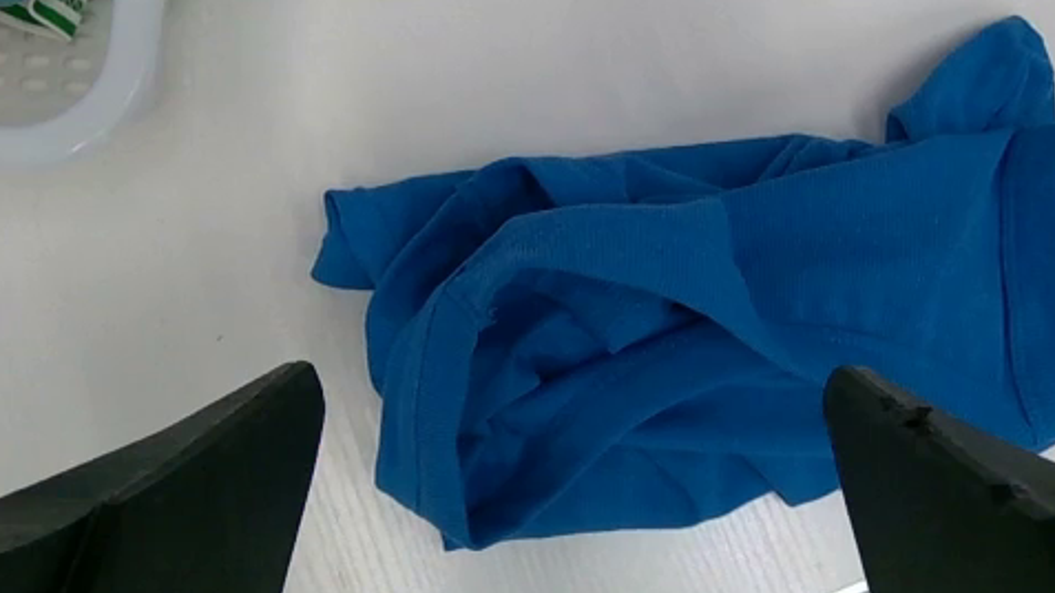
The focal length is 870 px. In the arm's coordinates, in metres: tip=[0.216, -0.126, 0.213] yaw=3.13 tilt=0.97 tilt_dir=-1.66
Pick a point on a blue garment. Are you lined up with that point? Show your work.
Blue garment: pixel (611, 335)
Where the gripper would land if it went straight down: (535, 373)
Error right in the image ≈ 0.028 m
Error up in the image ≈ 0.014 m
Image right, in the arm's axes = (cos(yaw), sin(yaw)) = (cos(3.13), sin(3.13)) = (-1.000, 0.012)
Image up, in the arm's axes = (-sin(yaw), cos(yaw)) = (-0.012, -1.000)
Move = error right × image right + error up × image up = 0.028 × (-1.000, 0.012) + 0.014 × (-0.012, -1.000) = (-0.028, -0.014) m
Goal = tip + move = (0.216, -0.126) + (-0.028, -0.014) = (0.188, -0.140) m
Distance to move = √((-0.028)² + (-0.014)²) = 0.031 m
Lined up (within 0.02 m)? 0.031 ≥ 0.02, so no
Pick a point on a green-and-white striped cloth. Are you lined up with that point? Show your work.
Green-and-white striped cloth: pixel (54, 12)
Where the gripper would land if it went straight down: (535, 373)
Error right in the image ≈ -0.182 m
Error up in the image ≈ 0.133 m
Image right, in the arm's axes = (cos(yaw), sin(yaw)) = (cos(3.13), sin(3.13)) = (-1.000, 0.012)
Image up, in the arm's axes = (-sin(yaw), cos(yaw)) = (-0.012, -1.000)
Move = error right × image right + error up × image up = -0.182 × (-1.000, 0.012) + 0.133 × (-0.012, -1.000) = (0.180, -0.135) m
Goal = tip + move = (0.216, -0.126) + (0.180, -0.135) = (0.396, -0.261) m
Distance to move = √(0.180² + (-0.135)²) = 0.225 m
Lined up (within 0.02 m)? 0.225 ≥ 0.02, so no
